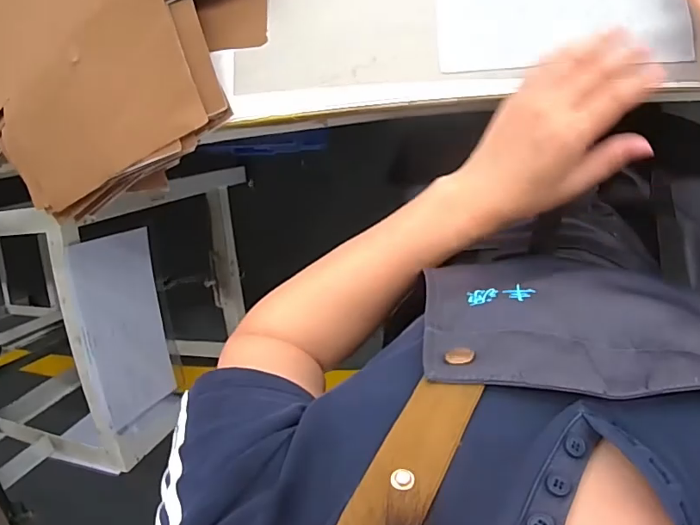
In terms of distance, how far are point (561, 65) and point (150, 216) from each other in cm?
72.4

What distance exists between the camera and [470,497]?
0.20 meters

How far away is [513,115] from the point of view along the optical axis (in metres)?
0.33

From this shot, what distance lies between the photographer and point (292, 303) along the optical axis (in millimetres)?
405

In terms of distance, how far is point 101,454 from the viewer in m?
0.73

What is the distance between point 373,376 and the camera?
0.27 m

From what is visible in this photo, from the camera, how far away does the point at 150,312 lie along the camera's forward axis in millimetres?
848

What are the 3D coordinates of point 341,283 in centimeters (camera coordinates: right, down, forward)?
(-0.7, 1.6, 39.8)

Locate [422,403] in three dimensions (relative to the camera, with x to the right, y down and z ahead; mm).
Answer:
(32, 67, 243)

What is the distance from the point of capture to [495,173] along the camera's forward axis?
1.107 feet

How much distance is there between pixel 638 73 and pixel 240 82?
0.32m

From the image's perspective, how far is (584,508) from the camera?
0.646ft

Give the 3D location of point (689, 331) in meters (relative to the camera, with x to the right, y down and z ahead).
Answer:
(0.191, 0.045, 0.256)

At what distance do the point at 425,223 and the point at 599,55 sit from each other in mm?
170

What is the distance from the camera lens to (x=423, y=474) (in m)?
0.21
